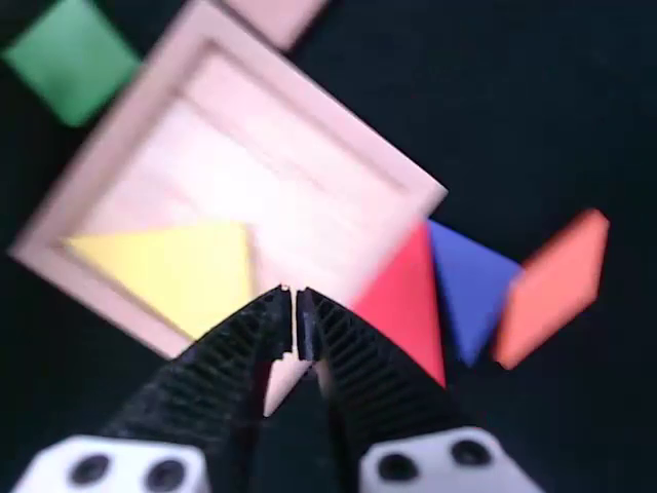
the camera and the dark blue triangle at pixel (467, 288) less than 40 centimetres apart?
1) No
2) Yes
2) Yes

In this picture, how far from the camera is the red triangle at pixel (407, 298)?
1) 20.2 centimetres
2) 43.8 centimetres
1) 20.2 centimetres

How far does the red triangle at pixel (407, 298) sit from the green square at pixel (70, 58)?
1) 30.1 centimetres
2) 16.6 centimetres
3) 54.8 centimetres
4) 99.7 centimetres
2) 16.6 centimetres

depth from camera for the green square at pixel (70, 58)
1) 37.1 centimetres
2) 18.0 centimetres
2) 18.0 centimetres

